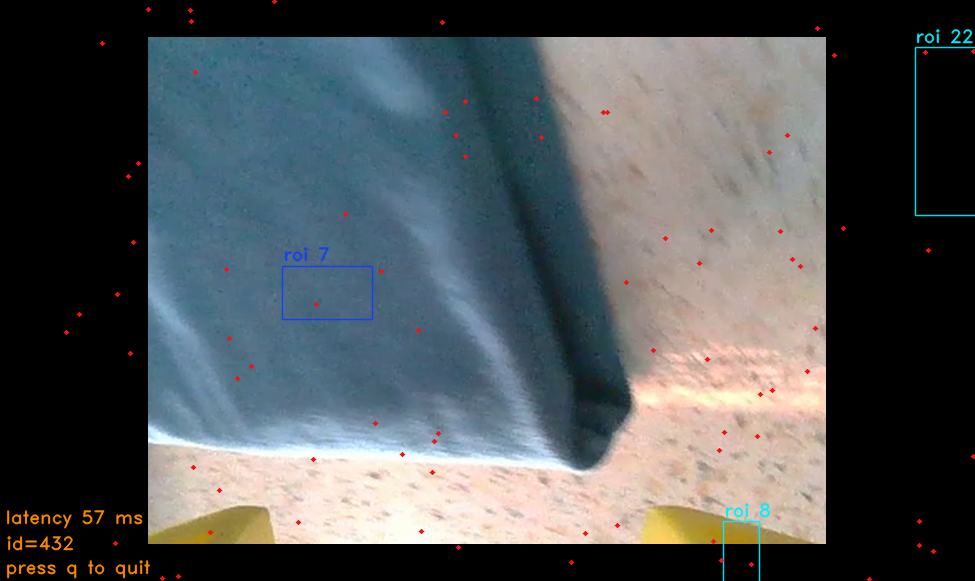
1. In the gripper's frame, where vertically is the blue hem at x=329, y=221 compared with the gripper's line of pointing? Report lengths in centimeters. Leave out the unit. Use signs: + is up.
+2.2
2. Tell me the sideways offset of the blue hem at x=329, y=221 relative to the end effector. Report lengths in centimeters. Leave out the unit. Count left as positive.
+2.8
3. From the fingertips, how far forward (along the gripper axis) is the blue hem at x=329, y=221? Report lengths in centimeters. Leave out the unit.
7.1
